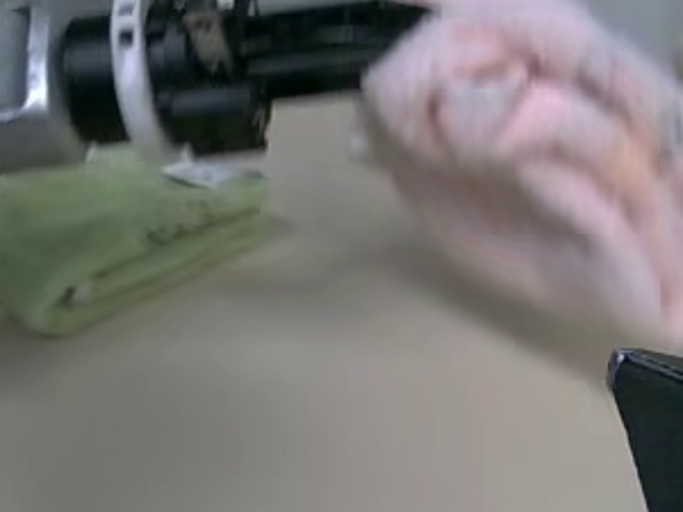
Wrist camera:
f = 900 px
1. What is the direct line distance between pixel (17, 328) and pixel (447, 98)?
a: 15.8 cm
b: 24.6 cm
b
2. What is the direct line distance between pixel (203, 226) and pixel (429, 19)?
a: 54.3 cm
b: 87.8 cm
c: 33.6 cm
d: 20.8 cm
d
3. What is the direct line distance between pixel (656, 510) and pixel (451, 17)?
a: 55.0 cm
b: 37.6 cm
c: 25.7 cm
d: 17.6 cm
c
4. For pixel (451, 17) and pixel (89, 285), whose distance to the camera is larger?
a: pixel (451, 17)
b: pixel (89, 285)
b
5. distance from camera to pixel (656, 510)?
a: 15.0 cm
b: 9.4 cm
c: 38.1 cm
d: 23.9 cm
b
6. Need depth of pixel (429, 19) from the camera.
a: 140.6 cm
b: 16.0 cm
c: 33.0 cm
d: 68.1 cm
c
